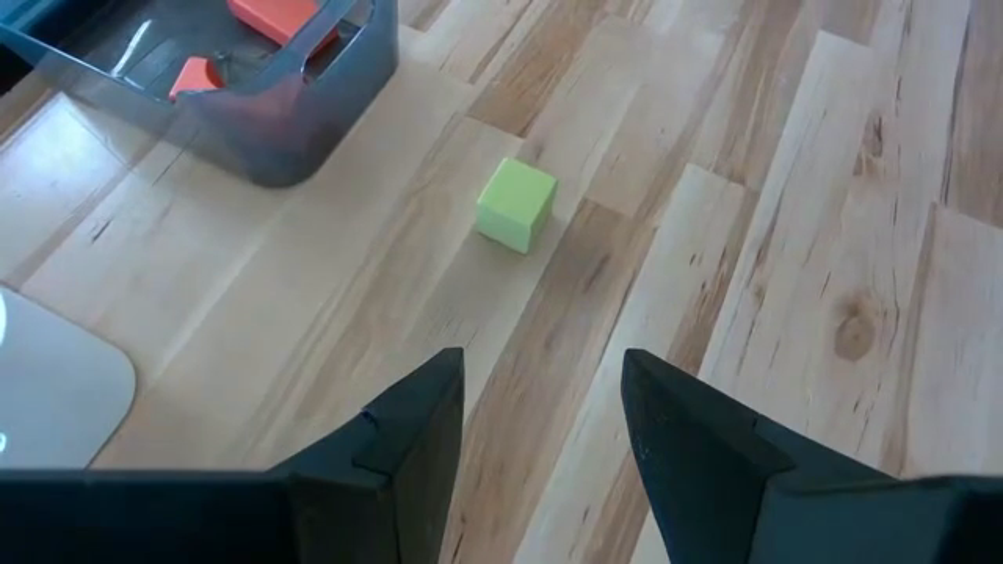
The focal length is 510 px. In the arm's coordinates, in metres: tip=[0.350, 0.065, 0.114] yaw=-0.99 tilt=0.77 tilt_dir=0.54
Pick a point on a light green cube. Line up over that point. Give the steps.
Light green cube: at (517, 198)
Spot straight below the gripper: (520, 445)
Offset right in the picture ≈ -0.001 m
Offset up in the picture ≈ 0.107 m
Picture right, in the arm's axes = (cos(yaw), sin(yaw)) = (cos(-0.99), sin(-0.99)) = (0.549, -0.836)
Picture up, in the arm's axes = (-sin(yaw), cos(yaw)) = (0.836, 0.549)
Move = offset right × picture right + offset up × picture up = -0.001 × (0.549, -0.836) + 0.107 × (0.836, 0.549) = (0.089, 0.060) m
Goal = tip + move = (0.350, 0.065) + (0.089, 0.060) = (0.439, 0.125) m
Length of the move = √(0.089² + 0.060²) = 0.107 m
Lined up before moving (within 0.02 m)? 0.107 ≥ 0.02, so no
